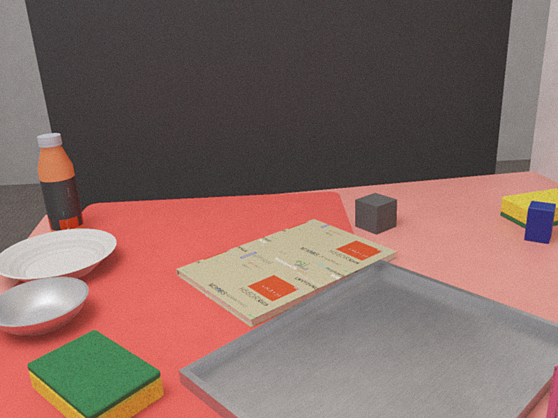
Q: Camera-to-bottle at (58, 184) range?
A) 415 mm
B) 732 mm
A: B
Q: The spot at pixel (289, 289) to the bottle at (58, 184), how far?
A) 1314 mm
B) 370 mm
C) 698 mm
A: B
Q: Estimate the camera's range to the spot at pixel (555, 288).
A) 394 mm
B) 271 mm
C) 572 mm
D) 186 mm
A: C
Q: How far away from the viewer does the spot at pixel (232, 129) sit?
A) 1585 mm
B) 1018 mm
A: B
